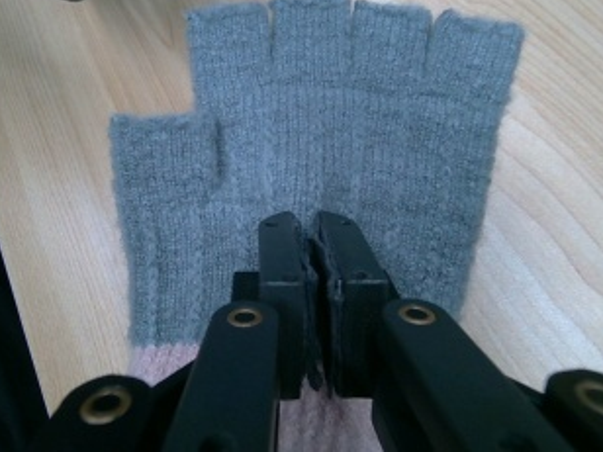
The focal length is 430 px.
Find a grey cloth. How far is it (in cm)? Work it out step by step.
Location: (341, 124)
Endpoints: (116, 183), (493, 141)
Size in pixels = √((493 - 116)² + (183 - 141)²) = 379 px
Physical size ≈ 9.9 cm
Depth = focal length × physical size / size in pixels = 430 × 9.9 / 379 = 11.2 cm
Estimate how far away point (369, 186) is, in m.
0.111
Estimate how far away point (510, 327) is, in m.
0.170
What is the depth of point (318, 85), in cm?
10.8
